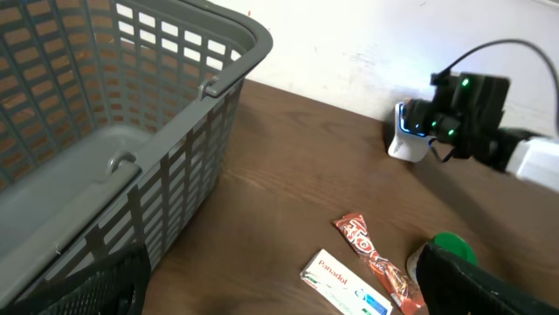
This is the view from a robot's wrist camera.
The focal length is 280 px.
How much reach is still needed along the approach axis to get level with the small white cardboard box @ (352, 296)? (in metres) -> around 0.199 m
How far laterally do the gripper fingers have to travel to be aligned with the small white cardboard box? (in metres) -> right by 0.099 m
wrist view, fingers at the small white cardboard box, up or down? -> down
